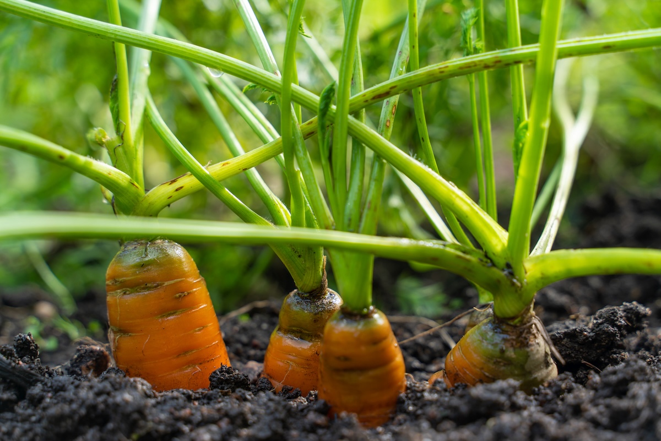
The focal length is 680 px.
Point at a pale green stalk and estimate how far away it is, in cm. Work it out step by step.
Pixel: (569, 146)
Edges: (548, 251), (570, 60)
Size in the image = sqrt((570 - 548)**2 + (251 - 60)**2) = 192 px
Physical size ~ 8.7 cm
Distance from the camera = focal length * physical size / size in the image = 680 * 8.7 / 192 = 30.8 cm
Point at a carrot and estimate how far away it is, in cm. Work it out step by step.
Pixel: (162, 316)
Edges: (133, 241), (190, 388)
Size in the image = sqrt((190 - 133)**2 + (388 - 241)**2) = 158 px
Physical size ~ 5.0 cm
Distance from the camera = focal length * physical size / size in the image = 680 * 5.0 / 158 = 21.5 cm
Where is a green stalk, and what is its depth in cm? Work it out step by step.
Pixel: (239, 208)
Edges: (146, 113), (318, 284)
Size in the image = sqrt((318 - 146)**2 + (284 - 113)**2) = 243 px
Physical size ~ 7.6 cm
Distance from the camera = focal length * physical size / size in the image = 680 * 7.6 / 243 = 21.3 cm
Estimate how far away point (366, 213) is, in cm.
18.8
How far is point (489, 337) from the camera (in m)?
0.191
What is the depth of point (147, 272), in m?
0.211
